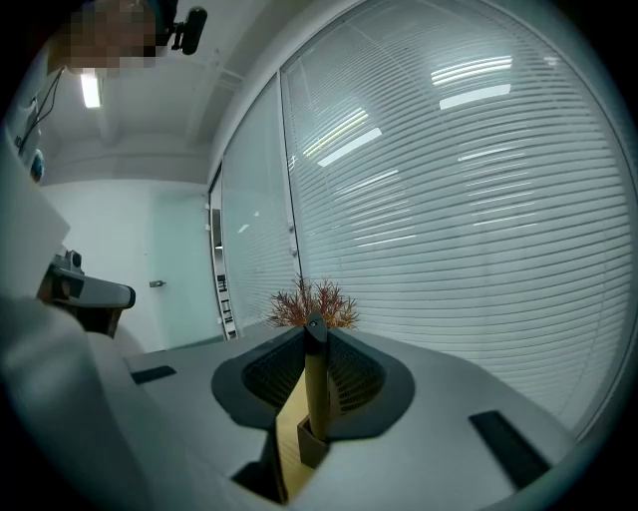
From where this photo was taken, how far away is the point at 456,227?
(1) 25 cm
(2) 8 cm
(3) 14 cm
(1)
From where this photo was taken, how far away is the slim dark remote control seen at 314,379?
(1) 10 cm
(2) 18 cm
(1)
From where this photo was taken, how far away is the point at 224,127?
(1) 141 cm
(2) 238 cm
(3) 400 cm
(1)
